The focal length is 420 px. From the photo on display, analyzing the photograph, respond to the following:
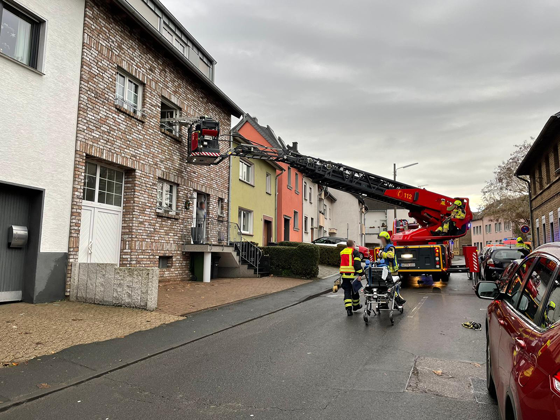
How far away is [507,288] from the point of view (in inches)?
144

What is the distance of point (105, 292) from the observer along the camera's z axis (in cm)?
885

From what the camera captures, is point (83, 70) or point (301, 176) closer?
point (83, 70)

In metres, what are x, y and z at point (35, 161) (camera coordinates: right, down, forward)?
(-4.99, -1.00, 8.59)

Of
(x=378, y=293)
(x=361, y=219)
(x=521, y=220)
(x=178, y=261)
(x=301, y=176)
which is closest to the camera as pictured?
(x=378, y=293)

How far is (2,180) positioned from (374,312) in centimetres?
781

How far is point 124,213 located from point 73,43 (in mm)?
4479

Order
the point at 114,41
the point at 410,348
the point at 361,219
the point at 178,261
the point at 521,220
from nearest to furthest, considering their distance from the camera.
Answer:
1. the point at 410,348
2. the point at 114,41
3. the point at 178,261
4. the point at 521,220
5. the point at 361,219

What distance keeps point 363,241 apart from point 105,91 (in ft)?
144

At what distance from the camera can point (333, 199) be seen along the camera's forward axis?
4538cm

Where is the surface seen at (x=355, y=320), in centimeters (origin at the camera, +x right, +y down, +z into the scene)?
(151, 221, 843)

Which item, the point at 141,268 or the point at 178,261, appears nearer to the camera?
the point at 141,268

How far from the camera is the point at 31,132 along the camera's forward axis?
8508 mm

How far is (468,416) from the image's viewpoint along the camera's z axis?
368 cm

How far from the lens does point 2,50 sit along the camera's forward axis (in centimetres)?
817

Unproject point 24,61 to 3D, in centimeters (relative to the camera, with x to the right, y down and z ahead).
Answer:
(-529, -307, 870)

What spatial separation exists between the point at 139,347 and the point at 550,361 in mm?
5534

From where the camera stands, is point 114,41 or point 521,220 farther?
point 521,220

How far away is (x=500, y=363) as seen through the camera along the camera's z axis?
2.92m

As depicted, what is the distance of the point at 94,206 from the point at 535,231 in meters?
25.4

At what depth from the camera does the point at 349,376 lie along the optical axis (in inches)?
191

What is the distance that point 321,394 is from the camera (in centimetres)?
427

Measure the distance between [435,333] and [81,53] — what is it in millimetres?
9774
